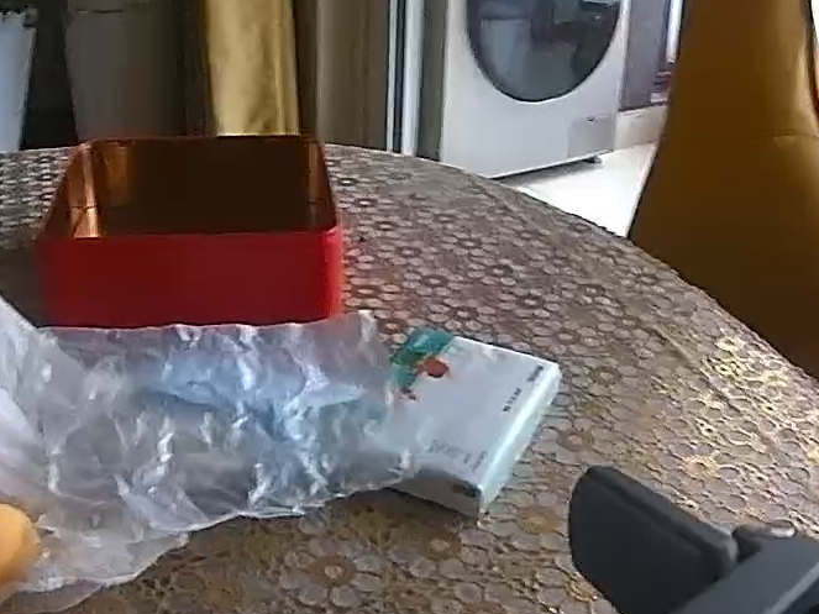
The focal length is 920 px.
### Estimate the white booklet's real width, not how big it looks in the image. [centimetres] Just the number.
6.8

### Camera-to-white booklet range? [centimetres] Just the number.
43.0

